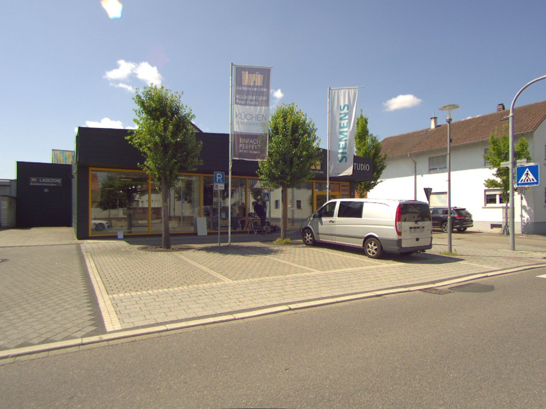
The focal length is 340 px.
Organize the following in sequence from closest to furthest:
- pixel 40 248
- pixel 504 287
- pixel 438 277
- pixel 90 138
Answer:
pixel 504 287 < pixel 438 277 < pixel 40 248 < pixel 90 138

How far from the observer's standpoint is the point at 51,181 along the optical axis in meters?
21.0

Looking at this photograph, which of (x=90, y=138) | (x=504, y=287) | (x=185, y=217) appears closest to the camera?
(x=504, y=287)

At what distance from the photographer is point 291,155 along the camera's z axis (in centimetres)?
1384

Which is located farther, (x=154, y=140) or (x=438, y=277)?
(x=154, y=140)

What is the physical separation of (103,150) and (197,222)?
534cm

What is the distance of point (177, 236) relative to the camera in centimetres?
1417

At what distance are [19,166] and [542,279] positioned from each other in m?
25.3

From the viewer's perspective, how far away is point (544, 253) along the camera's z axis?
1246 cm

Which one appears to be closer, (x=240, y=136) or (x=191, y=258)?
(x=191, y=258)

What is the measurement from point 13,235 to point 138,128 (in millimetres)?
7043

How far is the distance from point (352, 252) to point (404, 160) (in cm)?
2278

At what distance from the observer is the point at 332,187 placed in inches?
909

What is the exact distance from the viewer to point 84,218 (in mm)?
13695

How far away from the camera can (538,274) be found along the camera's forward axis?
854 centimetres

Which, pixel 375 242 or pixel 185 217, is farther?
pixel 185 217

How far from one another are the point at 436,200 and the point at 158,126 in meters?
25.2

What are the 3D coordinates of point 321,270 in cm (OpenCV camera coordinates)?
(120, 156, 836)

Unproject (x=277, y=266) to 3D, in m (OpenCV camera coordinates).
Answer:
(0.12, 1.52, 8.53)

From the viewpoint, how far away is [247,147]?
1336 centimetres

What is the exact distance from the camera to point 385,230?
34.2 feet

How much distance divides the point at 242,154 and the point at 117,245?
18.5ft

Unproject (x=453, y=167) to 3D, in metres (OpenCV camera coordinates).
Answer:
(14.47, -2.87, 27.63)
